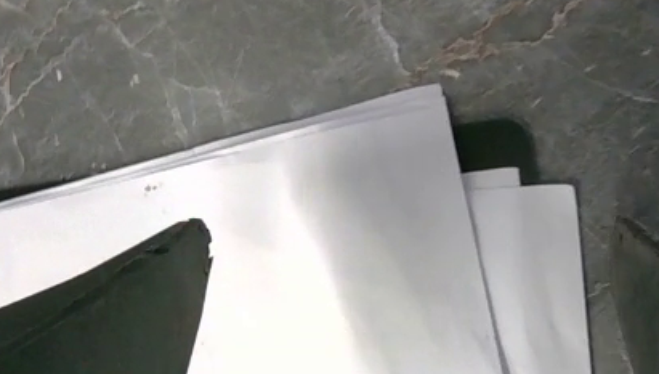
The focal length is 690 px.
The range offset of point <183, 81> beyond point <481, 167> is 3.9 cm.
The vector from point <485, 267> to point <218, 283> has a length of 8.0 cm.
Of point <218, 283> and point <448, 124>, the shallower in depth is point <448, 124>.
From the camera's viewpoint, the farther of point <191, 109> and point <485, 267> is point <191, 109>.
Point <181, 47> is at a depth of 19.7 cm.
